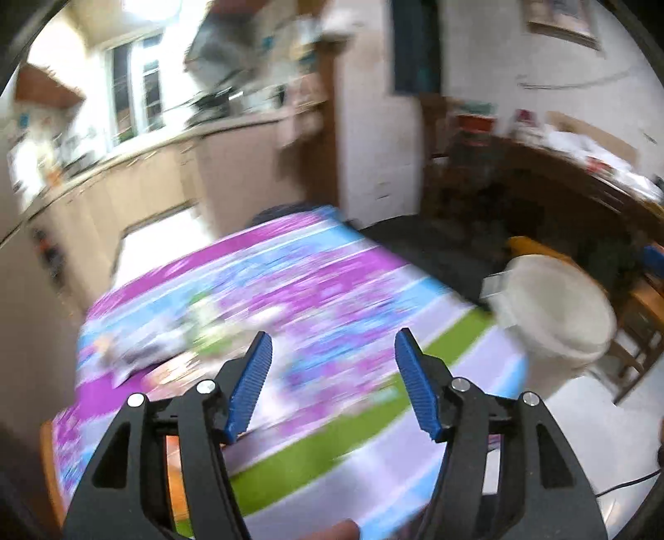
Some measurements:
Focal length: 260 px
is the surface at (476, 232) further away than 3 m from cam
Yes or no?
No
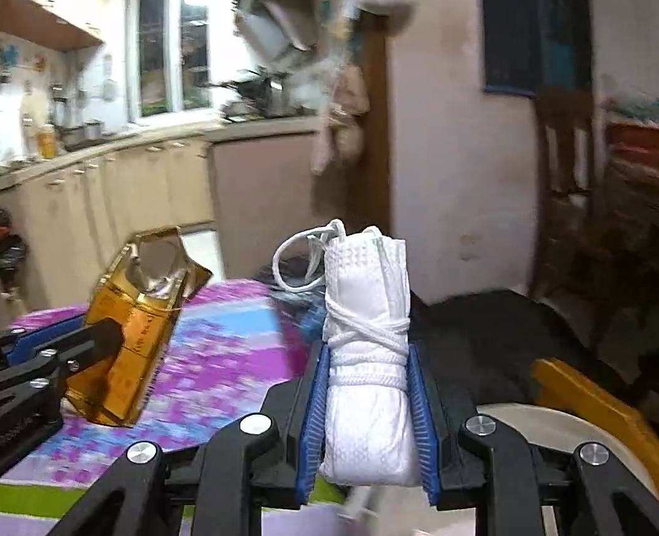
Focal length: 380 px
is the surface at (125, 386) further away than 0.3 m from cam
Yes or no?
No
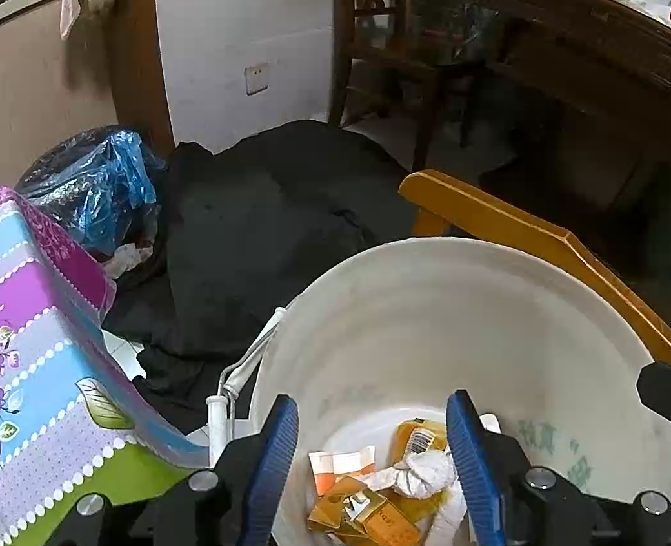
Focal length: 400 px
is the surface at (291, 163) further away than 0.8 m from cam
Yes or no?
Yes
